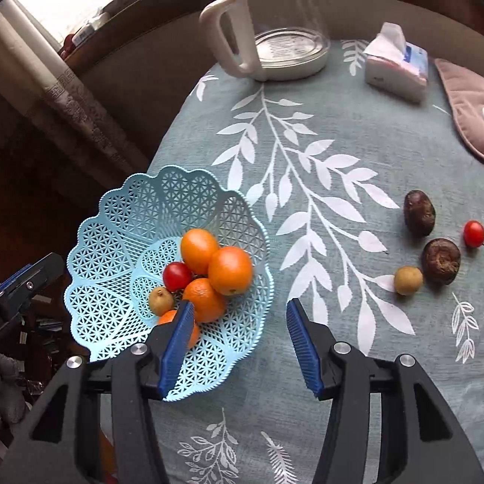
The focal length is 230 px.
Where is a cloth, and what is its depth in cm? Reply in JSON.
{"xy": [334, 148], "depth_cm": 22.0}
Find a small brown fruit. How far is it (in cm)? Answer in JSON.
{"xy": [160, 299], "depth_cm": 20.2}
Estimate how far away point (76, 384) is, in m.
0.051
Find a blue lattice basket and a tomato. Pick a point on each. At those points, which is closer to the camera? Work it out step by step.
Blue lattice basket: at (123, 251), depth ≈ 24.3 cm
Tomato: at (177, 276), depth ≈ 20.6 cm
Comparison: 20.6 < 24.3
Closer to the camera: tomato
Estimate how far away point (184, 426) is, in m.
0.184
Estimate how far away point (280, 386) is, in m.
0.174
